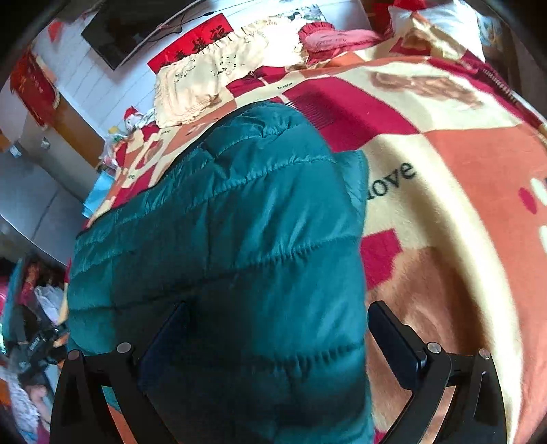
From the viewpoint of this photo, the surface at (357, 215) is 0.109 meters away.
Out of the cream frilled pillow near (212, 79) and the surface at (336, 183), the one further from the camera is the cream frilled pillow near (212, 79).
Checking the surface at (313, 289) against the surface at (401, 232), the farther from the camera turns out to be the surface at (401, 232).
